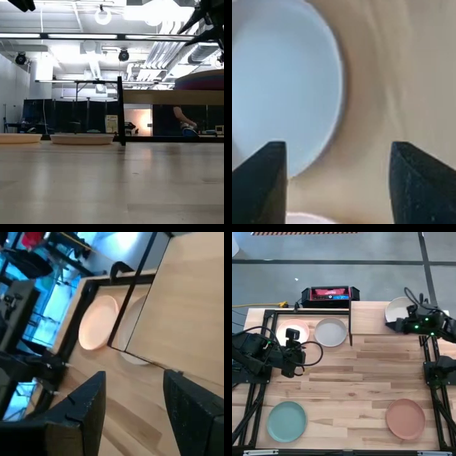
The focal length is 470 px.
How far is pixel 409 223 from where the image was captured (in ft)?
0.307

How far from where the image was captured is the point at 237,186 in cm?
7.9

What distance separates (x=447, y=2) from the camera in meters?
0.374

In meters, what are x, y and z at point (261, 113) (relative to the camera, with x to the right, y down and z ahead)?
(-0.084, 0.001, 0.467)

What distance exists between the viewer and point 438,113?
1.244 ft

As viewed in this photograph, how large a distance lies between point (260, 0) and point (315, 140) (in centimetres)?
14.8

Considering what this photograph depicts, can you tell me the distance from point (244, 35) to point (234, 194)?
16.54 inches

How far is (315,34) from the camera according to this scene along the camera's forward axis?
433mm

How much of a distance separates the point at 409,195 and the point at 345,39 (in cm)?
33.8

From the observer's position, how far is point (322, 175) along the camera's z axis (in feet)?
1.421

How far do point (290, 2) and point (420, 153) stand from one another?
0.361 meters

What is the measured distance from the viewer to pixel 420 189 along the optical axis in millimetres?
86

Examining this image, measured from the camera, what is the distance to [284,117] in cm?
45.2

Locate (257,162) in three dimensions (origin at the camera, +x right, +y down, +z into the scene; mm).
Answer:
(-17, 10, 91)

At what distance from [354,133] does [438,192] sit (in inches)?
13.23

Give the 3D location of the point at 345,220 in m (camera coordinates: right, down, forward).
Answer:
(0.000, 0.095, 0.422)

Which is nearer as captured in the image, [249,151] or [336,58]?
[336,58]

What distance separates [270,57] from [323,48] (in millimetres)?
63

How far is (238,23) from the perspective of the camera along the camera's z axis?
1.557ft
